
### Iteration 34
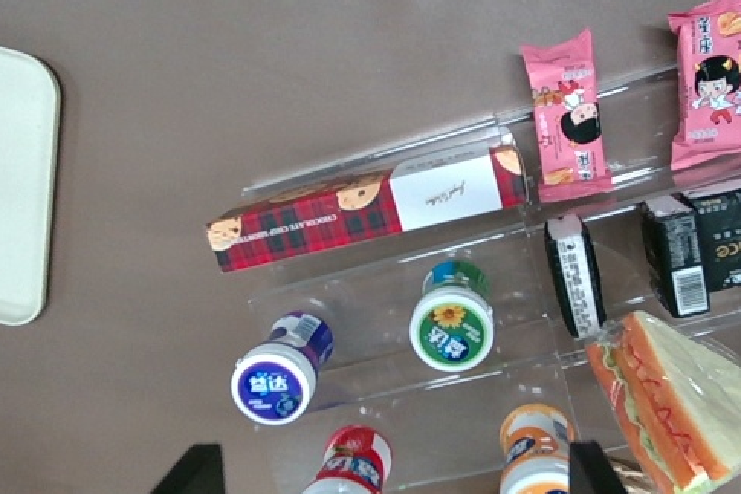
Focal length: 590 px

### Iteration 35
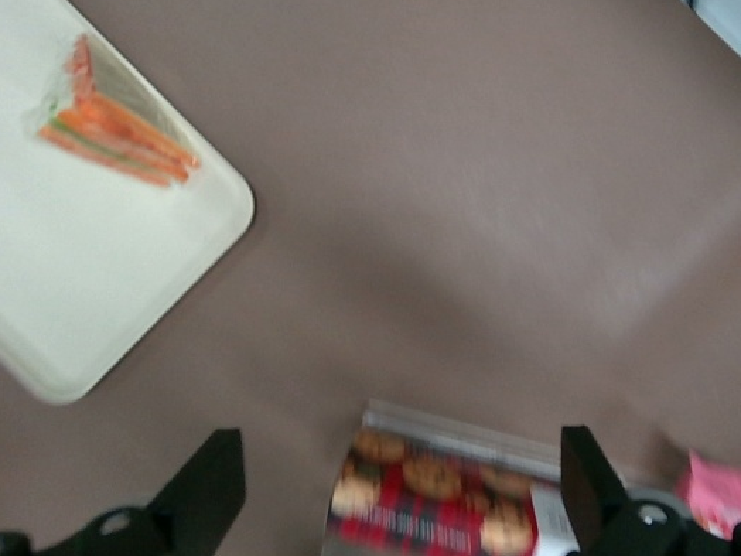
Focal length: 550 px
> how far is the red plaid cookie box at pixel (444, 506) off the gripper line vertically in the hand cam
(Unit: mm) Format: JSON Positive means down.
{"down_mm": 156}
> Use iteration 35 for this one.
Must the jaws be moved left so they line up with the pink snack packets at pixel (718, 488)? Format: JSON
{"estimate": false}
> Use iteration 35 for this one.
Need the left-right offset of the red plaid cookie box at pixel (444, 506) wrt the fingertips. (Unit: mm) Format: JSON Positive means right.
{"right_mm": 11}
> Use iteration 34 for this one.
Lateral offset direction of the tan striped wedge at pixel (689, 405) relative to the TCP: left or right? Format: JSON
{"estimate": "right"}
